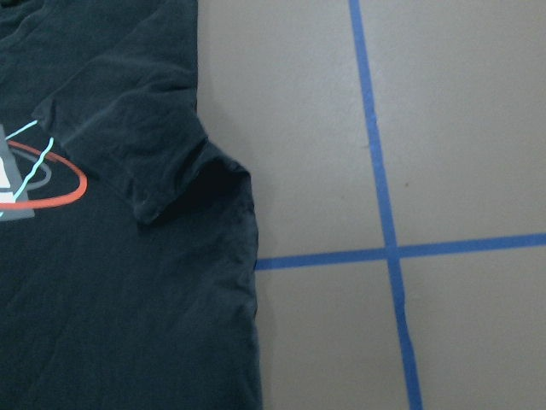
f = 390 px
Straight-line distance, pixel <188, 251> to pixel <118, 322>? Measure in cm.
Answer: Around 8.2 cm.
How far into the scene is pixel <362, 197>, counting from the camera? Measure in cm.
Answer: Around 33.8 cm.
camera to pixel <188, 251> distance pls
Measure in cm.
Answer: Around 34.1 cm.
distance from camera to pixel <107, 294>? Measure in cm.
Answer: Around 33.7 cm.
